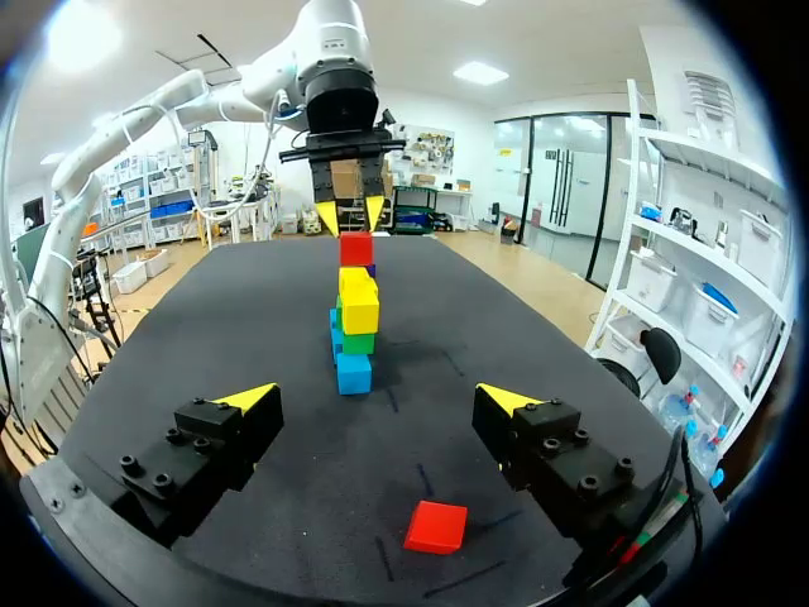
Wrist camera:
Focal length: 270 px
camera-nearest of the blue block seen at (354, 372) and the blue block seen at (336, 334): the blue block seen at (354, 372)
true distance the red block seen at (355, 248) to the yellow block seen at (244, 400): 19 centimetres
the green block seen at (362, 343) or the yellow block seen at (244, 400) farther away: the green block
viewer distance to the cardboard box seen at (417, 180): 427 centimetres
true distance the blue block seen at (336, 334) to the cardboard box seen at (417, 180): 450 centimetres
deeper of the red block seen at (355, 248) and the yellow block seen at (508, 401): the red block
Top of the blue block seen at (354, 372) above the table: 3 centimetres
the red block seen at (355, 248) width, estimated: 3 centimetres
